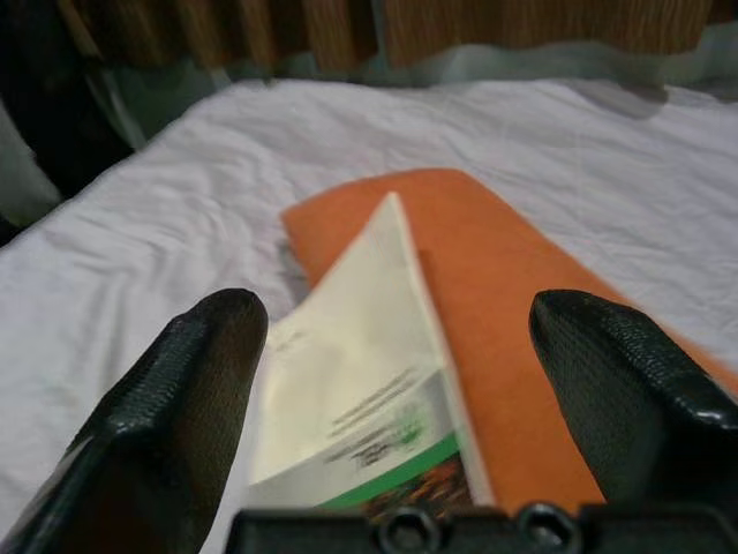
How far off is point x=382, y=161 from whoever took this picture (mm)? 702 mm
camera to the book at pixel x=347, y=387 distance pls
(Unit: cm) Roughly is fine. 31 cm
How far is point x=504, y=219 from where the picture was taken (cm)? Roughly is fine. 42 cm
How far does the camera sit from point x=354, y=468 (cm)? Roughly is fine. 27 cm
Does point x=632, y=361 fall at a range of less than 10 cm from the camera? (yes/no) yes
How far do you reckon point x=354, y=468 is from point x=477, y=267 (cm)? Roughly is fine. 17 cm
